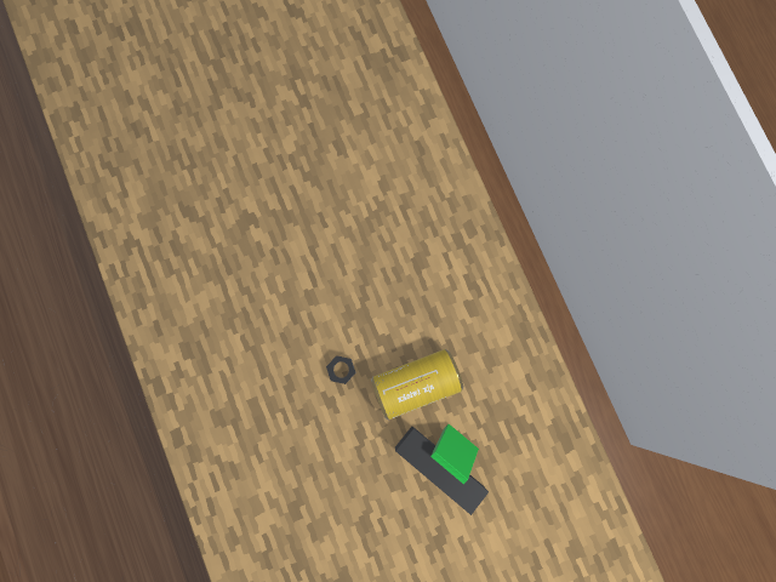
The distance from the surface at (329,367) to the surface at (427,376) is 5.9 inches.
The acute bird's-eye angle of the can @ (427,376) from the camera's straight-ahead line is 65°.
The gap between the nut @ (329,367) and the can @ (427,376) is 1.1 inches.
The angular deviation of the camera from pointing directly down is 8°.
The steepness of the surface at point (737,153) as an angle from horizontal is 90°.
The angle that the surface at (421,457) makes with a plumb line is 90°.
